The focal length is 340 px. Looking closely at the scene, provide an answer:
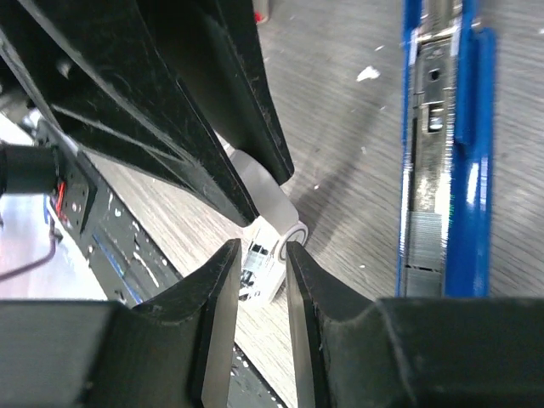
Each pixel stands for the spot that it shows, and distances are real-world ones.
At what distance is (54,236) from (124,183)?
0.213m

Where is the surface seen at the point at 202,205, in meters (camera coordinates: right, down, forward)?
(-0.049, -0.002, 0.253)

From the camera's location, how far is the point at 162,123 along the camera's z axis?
91mm

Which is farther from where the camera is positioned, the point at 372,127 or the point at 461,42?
the point at 372,127

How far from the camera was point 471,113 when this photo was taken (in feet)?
0.403

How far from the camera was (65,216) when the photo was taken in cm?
41.6

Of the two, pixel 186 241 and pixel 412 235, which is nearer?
pixel 412 235

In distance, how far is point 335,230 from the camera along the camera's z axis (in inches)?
7.11

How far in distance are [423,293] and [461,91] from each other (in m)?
0.074

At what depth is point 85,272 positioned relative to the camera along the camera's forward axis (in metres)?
0.394

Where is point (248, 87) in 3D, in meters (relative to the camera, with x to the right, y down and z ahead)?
(-0.006, -0.040, 0.110)

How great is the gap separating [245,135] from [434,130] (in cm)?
7.0

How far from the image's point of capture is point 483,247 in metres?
0.130

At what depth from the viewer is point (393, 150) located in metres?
0.158

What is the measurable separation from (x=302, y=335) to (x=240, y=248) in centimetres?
6.3

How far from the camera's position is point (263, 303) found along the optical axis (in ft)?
0.658

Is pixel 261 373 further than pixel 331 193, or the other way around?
pixel 261 373

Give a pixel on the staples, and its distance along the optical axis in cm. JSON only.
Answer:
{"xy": [422, 242], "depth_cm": 12.4}
